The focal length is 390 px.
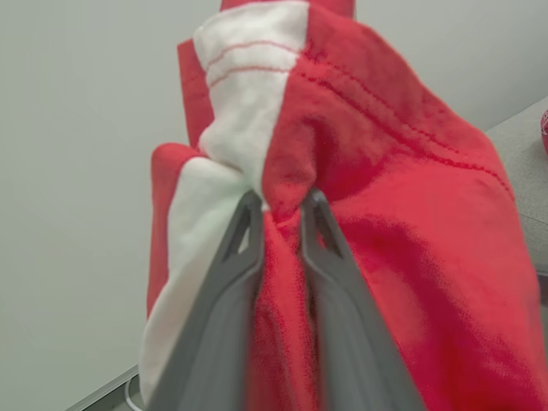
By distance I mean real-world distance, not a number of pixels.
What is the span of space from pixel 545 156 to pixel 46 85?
628mm

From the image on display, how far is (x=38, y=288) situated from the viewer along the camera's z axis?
565 mm

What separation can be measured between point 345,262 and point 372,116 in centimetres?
4.6

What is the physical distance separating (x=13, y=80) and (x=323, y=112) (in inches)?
19.37

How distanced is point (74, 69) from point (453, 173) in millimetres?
504

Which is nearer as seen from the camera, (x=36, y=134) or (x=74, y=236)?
(x=36, y=134)

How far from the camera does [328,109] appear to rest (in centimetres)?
9.6

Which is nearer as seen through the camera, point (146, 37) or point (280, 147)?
point (280, 147)

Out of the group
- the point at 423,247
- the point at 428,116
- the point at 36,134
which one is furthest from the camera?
the point at 36,134

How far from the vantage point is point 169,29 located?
1.710ft

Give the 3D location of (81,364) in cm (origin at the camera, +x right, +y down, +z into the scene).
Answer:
(-30.8, 25.5, 65.5)

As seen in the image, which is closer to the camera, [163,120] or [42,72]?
[42,72]

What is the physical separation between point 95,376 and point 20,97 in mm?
464

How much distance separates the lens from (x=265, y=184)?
0.097m

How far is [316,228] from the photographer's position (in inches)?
3.47

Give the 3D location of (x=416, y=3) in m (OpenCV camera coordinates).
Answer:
(0.287, -0.407, 0.742)

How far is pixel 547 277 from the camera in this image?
0.112m

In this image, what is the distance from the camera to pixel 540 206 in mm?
429

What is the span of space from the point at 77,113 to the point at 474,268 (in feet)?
1.734

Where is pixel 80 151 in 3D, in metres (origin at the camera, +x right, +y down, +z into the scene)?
(-0.256, -0.073, 0.524)

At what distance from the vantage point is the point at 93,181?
0.549m

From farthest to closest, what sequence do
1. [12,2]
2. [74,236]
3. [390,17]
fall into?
1. [390,17]
2. [74,236]
3. [12,2]

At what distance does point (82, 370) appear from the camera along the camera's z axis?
66.0 centimetres
